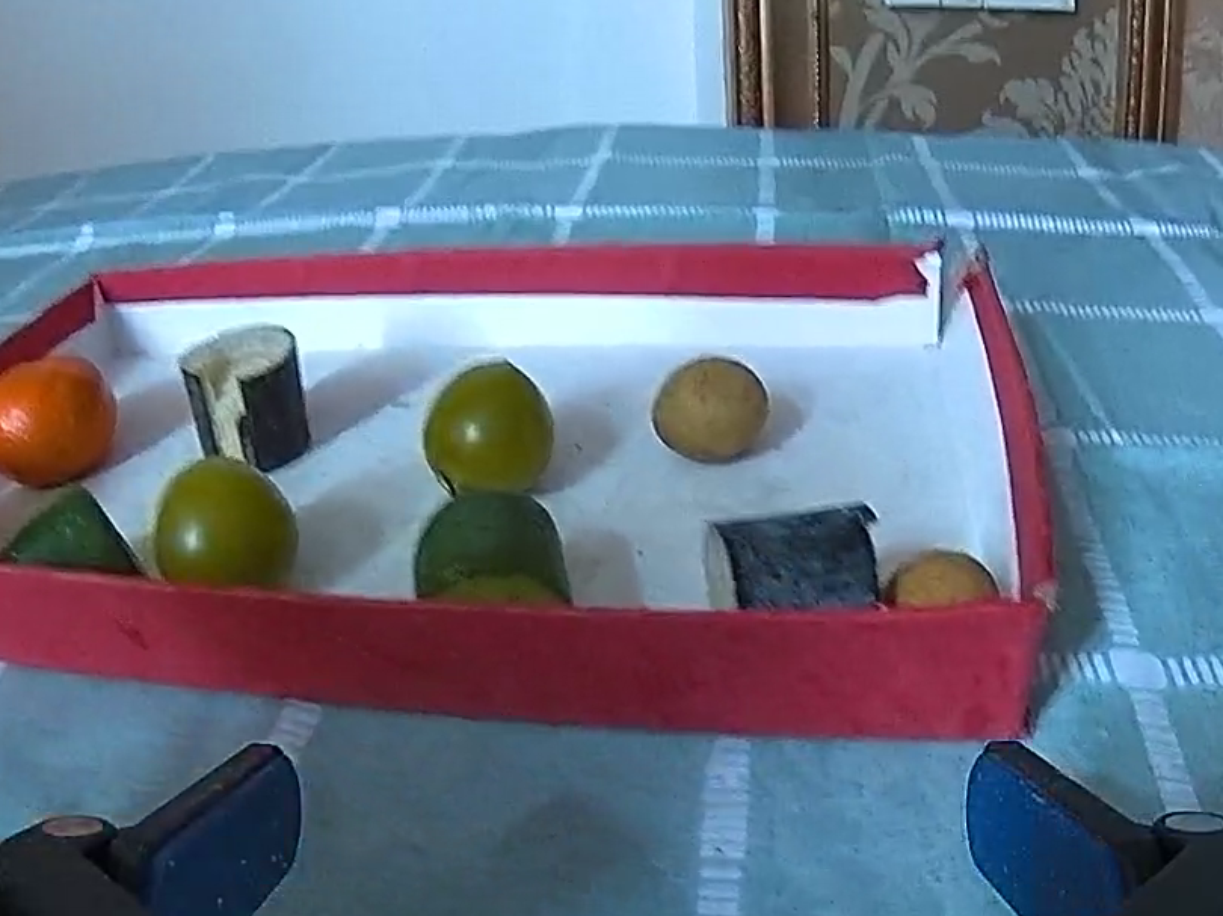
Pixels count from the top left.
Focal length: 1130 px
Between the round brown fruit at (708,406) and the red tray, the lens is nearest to the round brown fruit.
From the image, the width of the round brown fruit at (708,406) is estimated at 1.1 inches.
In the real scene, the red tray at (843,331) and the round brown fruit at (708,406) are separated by 3.4 inches, point to point.
